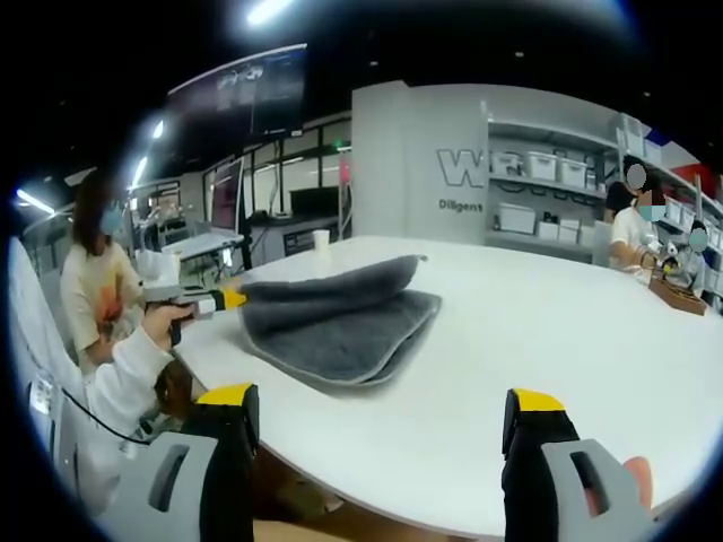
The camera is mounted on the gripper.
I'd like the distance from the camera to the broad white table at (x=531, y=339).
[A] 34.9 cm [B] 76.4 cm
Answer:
[A] 34.9 cm
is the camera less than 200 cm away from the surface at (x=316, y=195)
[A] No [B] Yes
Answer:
[A] No
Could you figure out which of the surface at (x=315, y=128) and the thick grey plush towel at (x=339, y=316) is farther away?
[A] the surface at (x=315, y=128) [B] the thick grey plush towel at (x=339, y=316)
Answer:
[A] the surface at (x=315, y=128)
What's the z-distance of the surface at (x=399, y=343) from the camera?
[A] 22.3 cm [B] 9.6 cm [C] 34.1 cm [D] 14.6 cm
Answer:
[C] 34.1 cm
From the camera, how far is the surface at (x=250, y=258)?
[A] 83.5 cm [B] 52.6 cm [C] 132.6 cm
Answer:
[A] 83.5 cm
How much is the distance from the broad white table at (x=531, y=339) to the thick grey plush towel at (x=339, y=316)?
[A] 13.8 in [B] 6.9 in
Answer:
[A] 13.8 in
